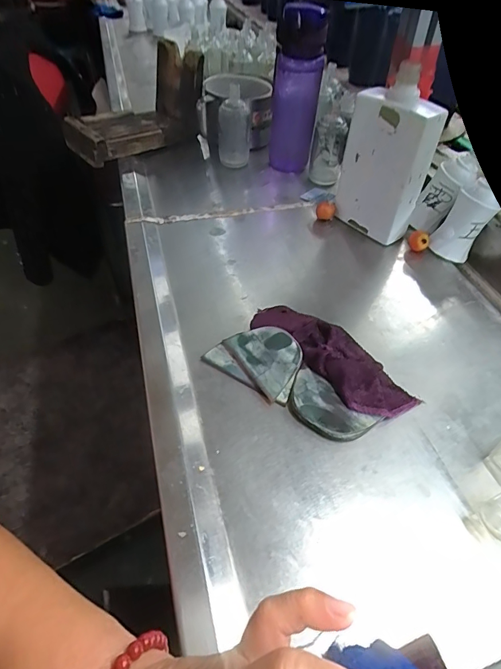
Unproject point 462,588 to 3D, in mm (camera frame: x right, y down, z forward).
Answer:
(150, 180, 288)

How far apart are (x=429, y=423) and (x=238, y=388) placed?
18.3 centimetres

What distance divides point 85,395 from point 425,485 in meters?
0.95

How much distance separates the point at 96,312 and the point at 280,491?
46.62 inches

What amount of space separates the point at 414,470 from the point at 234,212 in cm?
44.0

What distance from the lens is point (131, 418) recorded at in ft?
3.37

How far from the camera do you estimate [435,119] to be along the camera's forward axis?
46.9 cm

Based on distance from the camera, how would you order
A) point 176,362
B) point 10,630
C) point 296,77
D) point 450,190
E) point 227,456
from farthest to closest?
point 296,77 > point 450,190 > point 176,362 > point 227,456 > point 10,630

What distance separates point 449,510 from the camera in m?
0.33

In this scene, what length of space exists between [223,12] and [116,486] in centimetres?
153.6

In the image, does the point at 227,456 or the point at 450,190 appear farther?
the point at 450,190

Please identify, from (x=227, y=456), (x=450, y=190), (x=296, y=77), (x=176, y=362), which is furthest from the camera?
(x=296, y=77)

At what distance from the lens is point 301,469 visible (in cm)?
34.6

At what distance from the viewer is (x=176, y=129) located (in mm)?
773

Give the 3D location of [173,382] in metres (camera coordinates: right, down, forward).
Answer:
(-0.076, 0.047, 0.402)

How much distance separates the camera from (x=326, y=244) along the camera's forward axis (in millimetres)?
589

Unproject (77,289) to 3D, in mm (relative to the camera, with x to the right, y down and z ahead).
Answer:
(-559, -145, 1321)

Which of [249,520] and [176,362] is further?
[176,362]

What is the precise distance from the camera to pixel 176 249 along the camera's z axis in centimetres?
57.8

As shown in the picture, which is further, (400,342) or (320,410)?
(400,342)

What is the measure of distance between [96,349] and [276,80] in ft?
2.77

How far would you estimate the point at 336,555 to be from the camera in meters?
0.30

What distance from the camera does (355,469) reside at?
346 millimetres
